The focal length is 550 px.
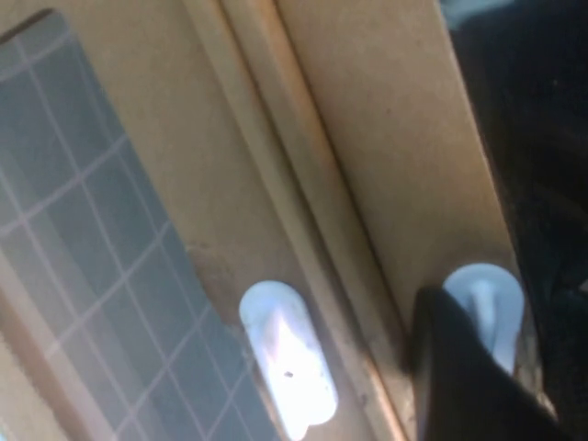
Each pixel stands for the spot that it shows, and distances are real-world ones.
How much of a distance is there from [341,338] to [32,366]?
0.120 meters

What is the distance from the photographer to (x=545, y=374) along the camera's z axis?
0.380 feet

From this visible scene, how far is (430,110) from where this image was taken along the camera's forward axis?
0.331 feet

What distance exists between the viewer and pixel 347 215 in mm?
114

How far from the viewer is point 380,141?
0.106 m

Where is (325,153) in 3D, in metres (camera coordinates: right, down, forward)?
(0.008, -0.015, 0.110)

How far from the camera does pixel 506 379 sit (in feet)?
0.259

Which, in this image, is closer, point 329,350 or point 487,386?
point 487,386

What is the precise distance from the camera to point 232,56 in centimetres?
10.5

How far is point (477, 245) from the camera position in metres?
0.108

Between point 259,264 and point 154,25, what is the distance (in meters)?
0.054

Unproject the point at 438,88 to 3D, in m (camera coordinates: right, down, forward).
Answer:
(0.027, -0.025, 0.099)

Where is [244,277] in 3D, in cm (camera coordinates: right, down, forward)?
(-1.0, 1.2, 12.8)

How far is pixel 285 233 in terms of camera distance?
0.119 m

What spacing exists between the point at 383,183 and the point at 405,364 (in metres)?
0.043

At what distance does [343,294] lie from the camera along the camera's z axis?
4.74 inches

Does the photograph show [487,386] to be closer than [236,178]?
Yes

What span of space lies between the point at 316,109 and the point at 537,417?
66mm

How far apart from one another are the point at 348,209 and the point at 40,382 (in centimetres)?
13.5

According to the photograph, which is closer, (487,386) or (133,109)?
(487,386)
